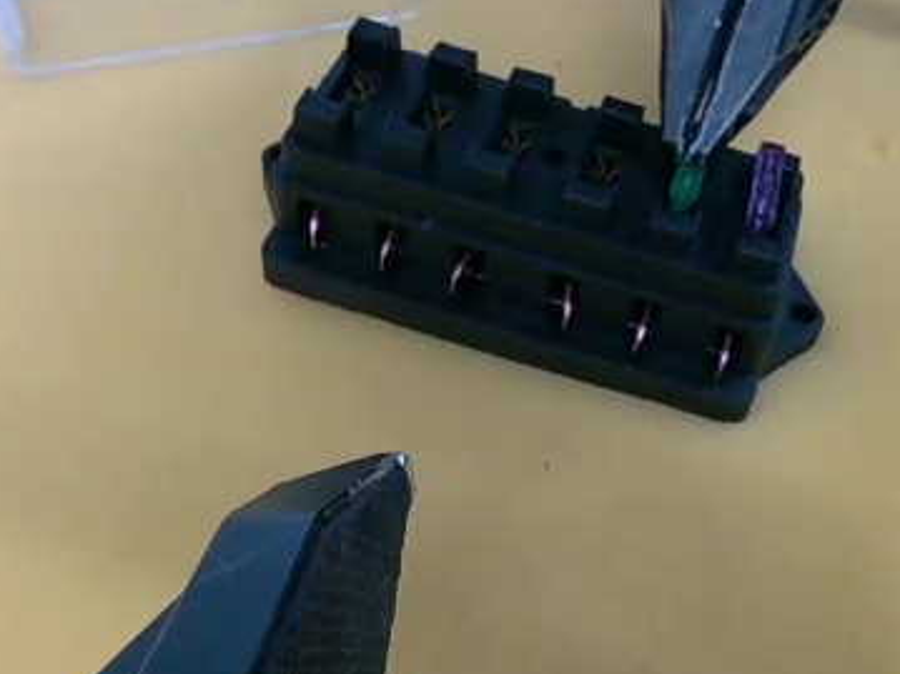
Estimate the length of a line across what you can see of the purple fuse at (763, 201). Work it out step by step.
Real span ≈ 1.5 cm
Edges: (759, 234), (770, 147)
Apparent span = sqrt((770 - 759)^2 + (234 - 147)^2) = 88 px
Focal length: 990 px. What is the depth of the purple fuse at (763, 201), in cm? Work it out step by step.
Depth = focal length * real span / apparent span = 990 * 1.5 / 88 = 16.9 cm
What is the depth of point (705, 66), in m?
0.171
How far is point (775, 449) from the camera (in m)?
0.183
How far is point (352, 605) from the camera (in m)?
0.081
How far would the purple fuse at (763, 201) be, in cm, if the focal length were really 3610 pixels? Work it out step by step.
Depth = focal length * real span / apparent span = 3610 * 1.5 / 88 = 61.5 cm
